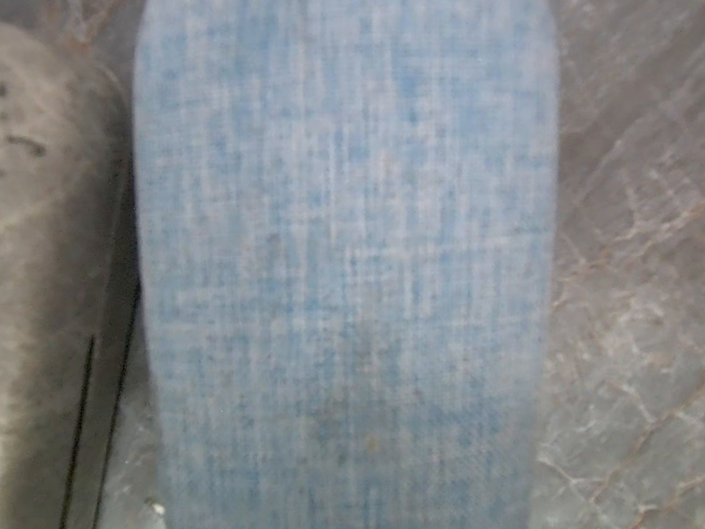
Question: How far away from the viewer does the spot at (41, 343) sit in mm? Answer in JSON.
Answer: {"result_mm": 61}

Question: Need to know how much deeper the spot at (613, 384) is than the spot at (9, 301). In mm, please. Answer in JSON.
Answer: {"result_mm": 42}

Question: So how far is the spot at (41, 343) from the spot at (613, 384) in mm? Answer in JSON.
Answer: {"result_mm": 116}

Question: distance the spot at (574, 444) and the spot at (9, 301)
In mm, please. Answer in JSON.
Answer: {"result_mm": 117}

Question: Judge whether the spot at (548, 397) lies more than 200 mm away from the camera. Answer in JSON.
Answer: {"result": false}

Question: the camera and the spot at (650, 355) less than 50 mm apart? Answer in JSON.
Answer: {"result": false}

Question: Not the pixel distance, the real one: how far is the spot at (650, 355) from the spot at (548, 397) in mm? Answer in JSON.
Answer: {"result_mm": 25}

